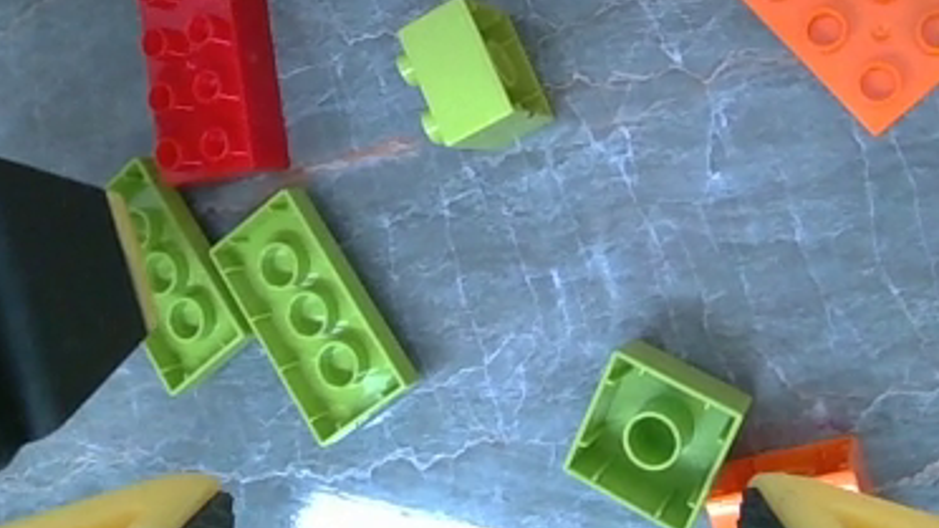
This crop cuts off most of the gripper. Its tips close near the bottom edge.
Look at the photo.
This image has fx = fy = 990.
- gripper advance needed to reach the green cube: 14.7 cm
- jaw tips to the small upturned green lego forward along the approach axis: 10.6 cm
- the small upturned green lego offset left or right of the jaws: 4.0 cm right
